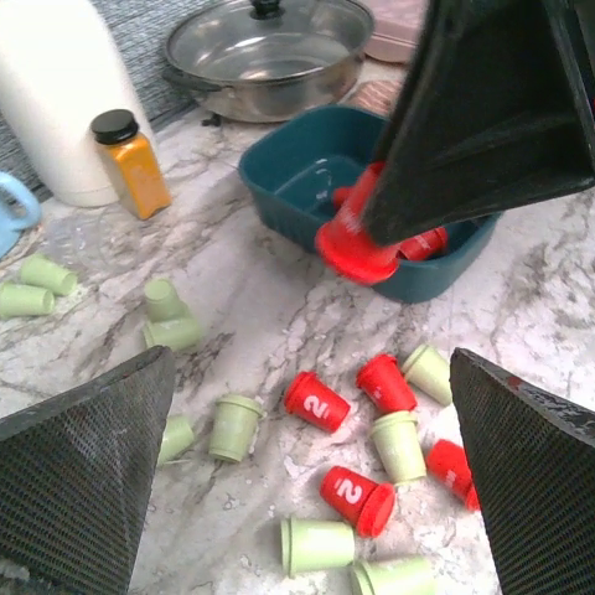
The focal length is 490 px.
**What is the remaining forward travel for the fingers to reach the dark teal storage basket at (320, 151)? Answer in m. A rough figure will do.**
0.40

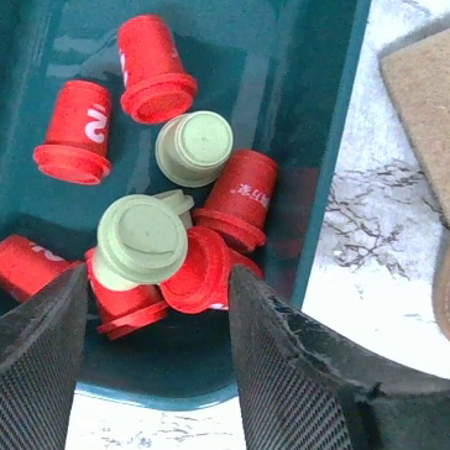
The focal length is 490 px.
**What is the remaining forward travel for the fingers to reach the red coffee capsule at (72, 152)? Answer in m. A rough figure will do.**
0.08

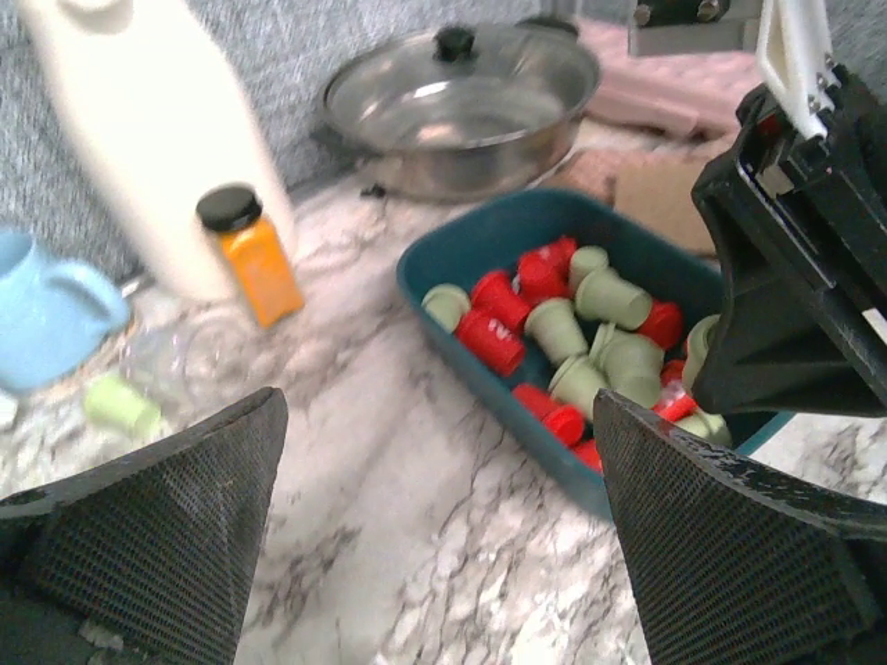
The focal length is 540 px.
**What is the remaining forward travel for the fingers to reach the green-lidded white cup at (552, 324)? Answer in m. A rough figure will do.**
0.16

